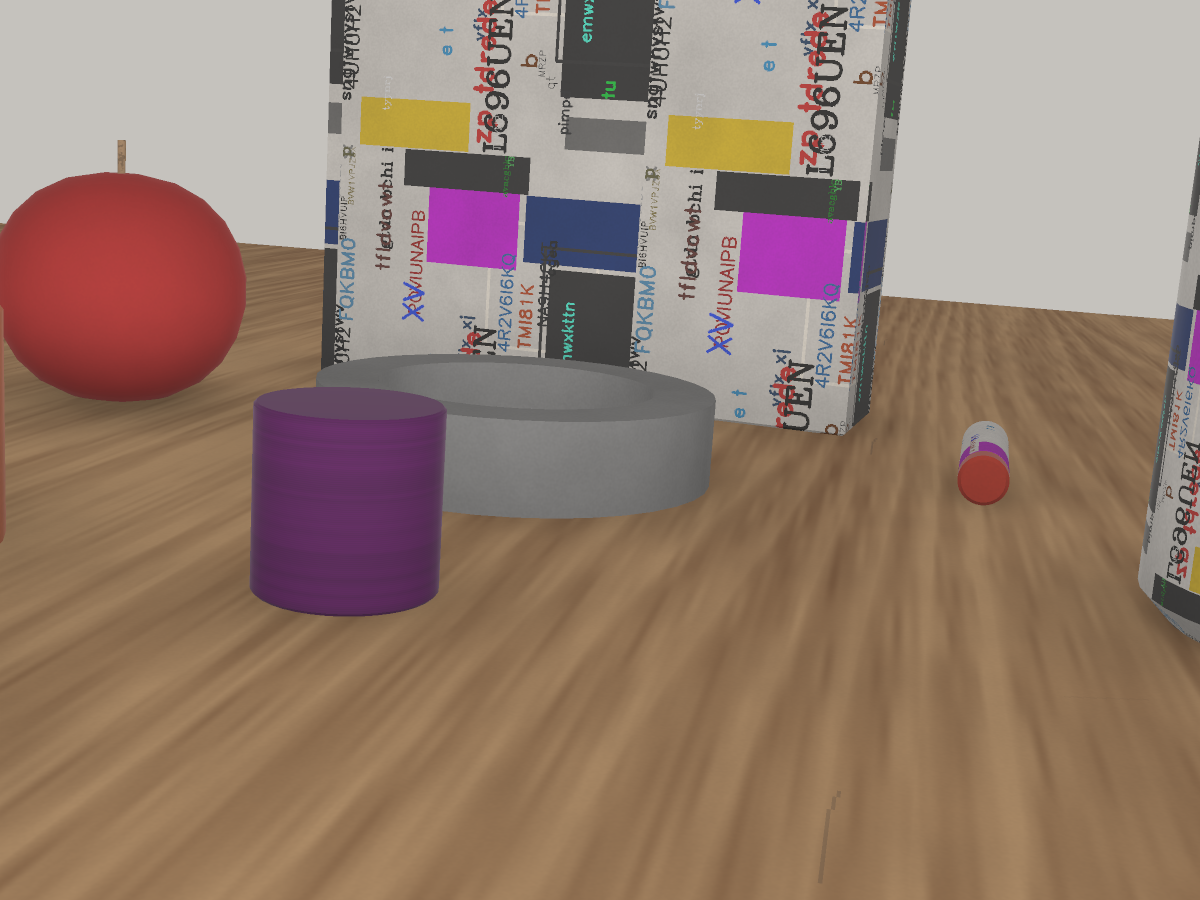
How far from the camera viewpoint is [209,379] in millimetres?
534

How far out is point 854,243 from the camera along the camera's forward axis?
0.494 metres

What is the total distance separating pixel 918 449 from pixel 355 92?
234 millimetres

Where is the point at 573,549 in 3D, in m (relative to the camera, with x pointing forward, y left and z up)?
(0.344, 0.006, -0.022)

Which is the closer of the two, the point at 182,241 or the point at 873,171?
the point at 182,241

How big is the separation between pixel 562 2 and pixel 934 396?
216 mm

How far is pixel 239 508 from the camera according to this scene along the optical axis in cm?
36.0

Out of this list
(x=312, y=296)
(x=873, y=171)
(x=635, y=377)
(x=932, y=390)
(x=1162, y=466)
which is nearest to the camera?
(x=1162, y=466)

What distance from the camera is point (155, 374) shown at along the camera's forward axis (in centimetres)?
46.0

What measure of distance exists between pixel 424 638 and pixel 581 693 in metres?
0.037

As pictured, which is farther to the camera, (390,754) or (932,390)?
(932,390)

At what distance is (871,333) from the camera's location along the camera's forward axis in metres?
0.533

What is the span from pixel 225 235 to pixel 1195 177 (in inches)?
11.41

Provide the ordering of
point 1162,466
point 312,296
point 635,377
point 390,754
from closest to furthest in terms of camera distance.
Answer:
point 390,754, point 1162,466, point 635,377, point 312,296

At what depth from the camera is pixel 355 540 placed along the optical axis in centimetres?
28.3

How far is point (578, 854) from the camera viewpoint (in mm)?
197

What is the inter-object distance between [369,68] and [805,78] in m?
0.157

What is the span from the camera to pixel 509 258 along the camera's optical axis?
53.4cm

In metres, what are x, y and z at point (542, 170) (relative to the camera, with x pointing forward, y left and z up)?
(0.524, 0.020, 0.096)

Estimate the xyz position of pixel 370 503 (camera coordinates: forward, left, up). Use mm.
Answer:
(282, 43, -10)

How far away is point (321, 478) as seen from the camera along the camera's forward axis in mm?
280

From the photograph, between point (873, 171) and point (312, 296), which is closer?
point (873, 171)

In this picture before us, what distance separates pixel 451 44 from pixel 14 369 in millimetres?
189
